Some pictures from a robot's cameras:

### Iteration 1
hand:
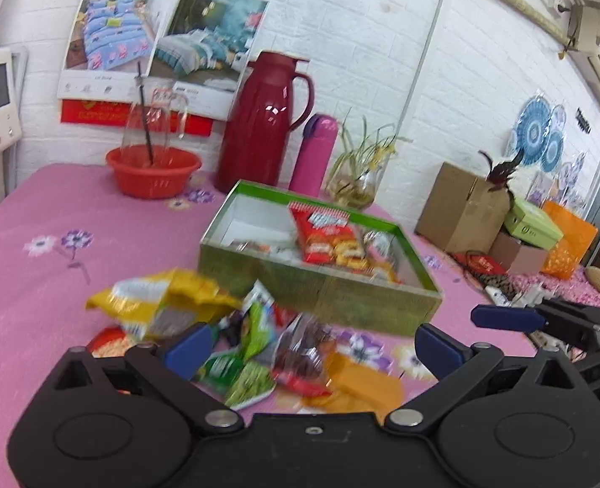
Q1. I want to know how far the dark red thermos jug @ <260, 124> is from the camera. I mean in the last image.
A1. 57.2 cm

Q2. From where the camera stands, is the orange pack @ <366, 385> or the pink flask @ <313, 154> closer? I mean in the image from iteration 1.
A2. The orange pack


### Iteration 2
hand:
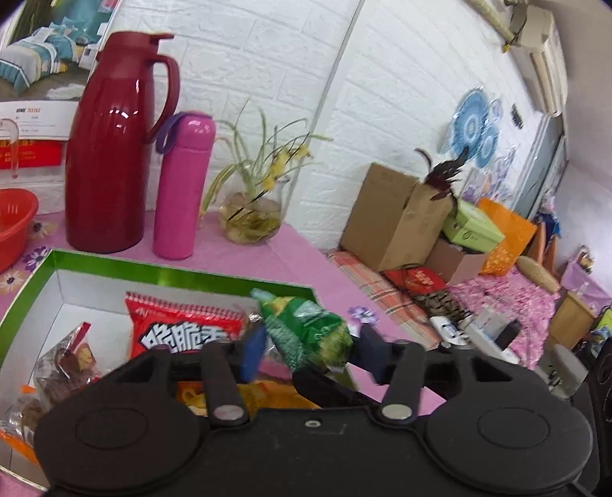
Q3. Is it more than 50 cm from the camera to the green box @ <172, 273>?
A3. No


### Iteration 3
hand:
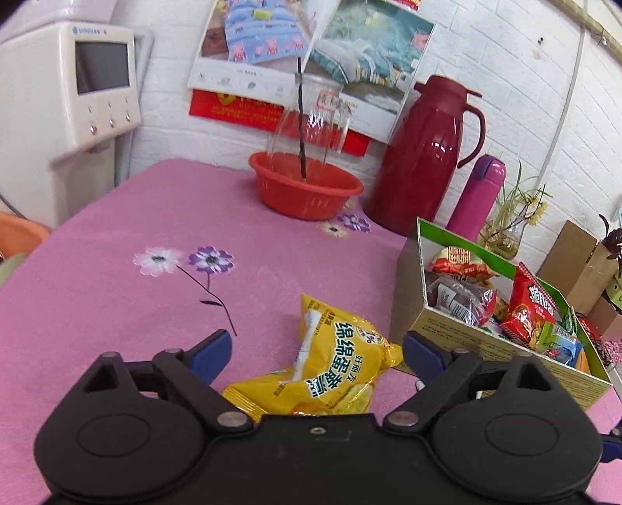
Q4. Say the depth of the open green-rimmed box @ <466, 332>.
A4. 19.6 cm

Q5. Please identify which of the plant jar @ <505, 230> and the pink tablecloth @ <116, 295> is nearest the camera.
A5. The pink tablecloth

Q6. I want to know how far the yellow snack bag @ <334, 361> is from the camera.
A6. 16.8 cm

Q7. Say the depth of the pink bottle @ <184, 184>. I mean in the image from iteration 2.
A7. 32.1 cm

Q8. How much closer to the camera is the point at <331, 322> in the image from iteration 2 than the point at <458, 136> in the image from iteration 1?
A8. 73.2 cm

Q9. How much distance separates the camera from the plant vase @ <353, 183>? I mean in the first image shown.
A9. 71.6 cm

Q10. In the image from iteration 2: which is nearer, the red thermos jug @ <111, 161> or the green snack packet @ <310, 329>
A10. The green snack packet

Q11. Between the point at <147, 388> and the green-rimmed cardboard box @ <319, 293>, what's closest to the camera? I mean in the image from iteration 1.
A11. The point at <147, 388>

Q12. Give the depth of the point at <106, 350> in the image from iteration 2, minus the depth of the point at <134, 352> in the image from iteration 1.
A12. 11.3 cm

